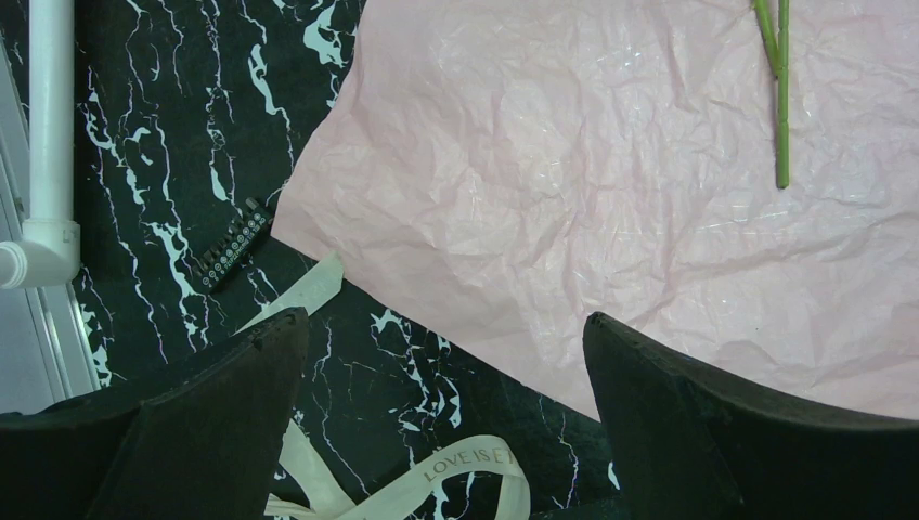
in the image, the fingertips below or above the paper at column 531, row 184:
below
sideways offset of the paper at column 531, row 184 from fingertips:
right 0.054 meters
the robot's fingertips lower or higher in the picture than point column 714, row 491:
higher
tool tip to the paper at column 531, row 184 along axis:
0.151 meters
